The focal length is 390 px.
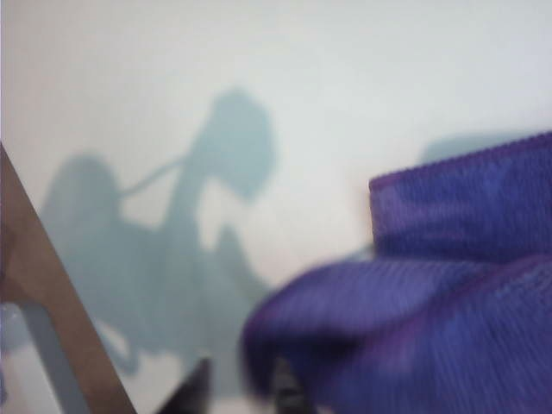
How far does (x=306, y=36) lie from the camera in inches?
7.86

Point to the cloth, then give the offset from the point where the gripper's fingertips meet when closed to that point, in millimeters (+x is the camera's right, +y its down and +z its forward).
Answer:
(448,285), offset (62, -12, 30)

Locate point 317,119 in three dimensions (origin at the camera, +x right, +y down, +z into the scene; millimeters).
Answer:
(18, -43, 195)

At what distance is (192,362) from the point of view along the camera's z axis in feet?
0.719

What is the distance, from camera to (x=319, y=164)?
0.193 meters

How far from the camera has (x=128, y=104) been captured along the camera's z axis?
0.829 ft

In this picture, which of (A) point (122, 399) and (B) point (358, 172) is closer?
(B) point (358, 172)

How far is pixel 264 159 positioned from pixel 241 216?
0.107ft

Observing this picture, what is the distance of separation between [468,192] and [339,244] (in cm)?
6.5

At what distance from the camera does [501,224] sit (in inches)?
5.39

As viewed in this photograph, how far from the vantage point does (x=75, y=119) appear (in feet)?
0.901

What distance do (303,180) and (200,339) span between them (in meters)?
0.105

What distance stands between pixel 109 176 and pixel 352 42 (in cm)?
17.1

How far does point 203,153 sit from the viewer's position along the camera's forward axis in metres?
0.225

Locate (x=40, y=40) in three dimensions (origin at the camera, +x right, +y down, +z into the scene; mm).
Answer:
(-181, -124, 296)

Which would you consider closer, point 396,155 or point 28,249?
point 396,155

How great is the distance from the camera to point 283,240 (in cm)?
19.9

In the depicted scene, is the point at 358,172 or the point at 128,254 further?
the point at 128,254
